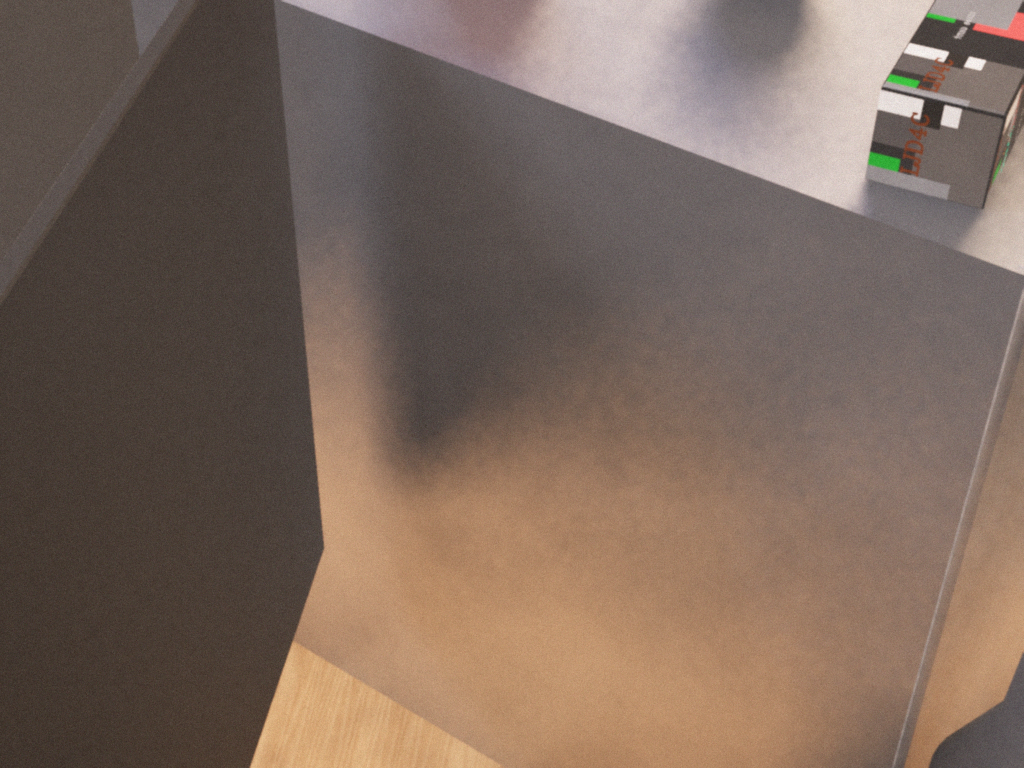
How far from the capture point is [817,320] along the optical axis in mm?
635

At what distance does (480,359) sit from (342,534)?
0.677 feet

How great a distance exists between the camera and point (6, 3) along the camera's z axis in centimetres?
363.0

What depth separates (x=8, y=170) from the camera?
3.11 meters

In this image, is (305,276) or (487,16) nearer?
(487,16)

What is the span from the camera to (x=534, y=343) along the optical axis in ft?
2.44

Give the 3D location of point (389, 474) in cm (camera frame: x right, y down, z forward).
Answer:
(-6.7, 4.9, 87.1)

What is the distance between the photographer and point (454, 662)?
0.94 meters

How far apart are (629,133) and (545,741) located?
0.42 metres

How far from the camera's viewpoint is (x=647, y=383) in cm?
71.2

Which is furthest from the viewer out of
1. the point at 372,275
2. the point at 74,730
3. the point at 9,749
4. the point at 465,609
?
the point at 465,609

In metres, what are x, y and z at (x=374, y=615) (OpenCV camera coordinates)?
(-0.082, 0.139, 0.960)

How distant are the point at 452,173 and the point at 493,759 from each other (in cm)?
41.0

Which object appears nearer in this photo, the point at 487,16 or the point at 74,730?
the point at 74,730

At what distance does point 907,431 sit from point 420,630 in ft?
1.27

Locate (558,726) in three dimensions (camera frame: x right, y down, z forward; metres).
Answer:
(0.026, 0.194, 0.906)

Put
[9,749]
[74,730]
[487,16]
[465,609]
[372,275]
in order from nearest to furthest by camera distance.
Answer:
[9,749]
[74,730]
[487,16]
[372,275]
[465,609]

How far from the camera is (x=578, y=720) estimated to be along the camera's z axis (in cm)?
89.0

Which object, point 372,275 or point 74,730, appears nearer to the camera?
point 74,730

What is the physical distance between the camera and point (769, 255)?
2.072 ft

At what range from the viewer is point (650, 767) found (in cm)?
87.3

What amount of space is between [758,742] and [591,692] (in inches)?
4.08

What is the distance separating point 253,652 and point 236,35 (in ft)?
0.98
